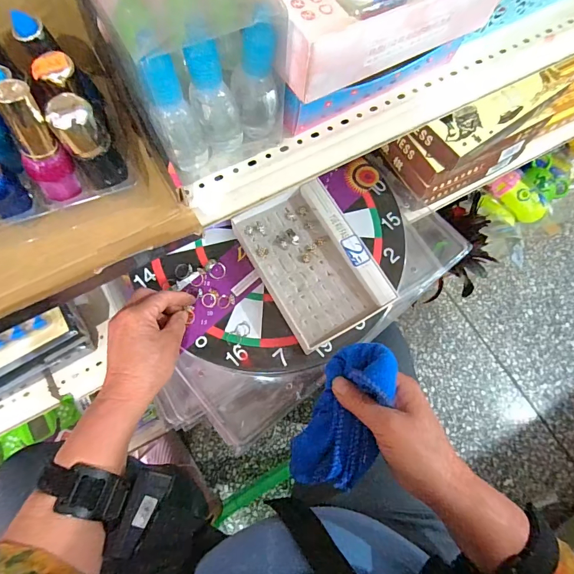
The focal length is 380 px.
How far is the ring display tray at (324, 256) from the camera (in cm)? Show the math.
Edges: (274, 197), (352, 328)
Actual span ≈ 18.3 cm
Span in pixels = √((352 - 274)² + (328 - 197)²) = 152 px
Depth = focal length × actual span / span in pixels = 380 × 18.3 / 152 = 45.8 cm
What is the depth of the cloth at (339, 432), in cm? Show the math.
Edges: (379, 344), (315, 485)
Actual span ≈ 13.3 cm
Span in pixels = √((379 - 315)² + (485 - 344)²) = 155 px
Depth = focal length × actual span / span in pixels = 380 × 13.3 / 155 = 32.6 cm
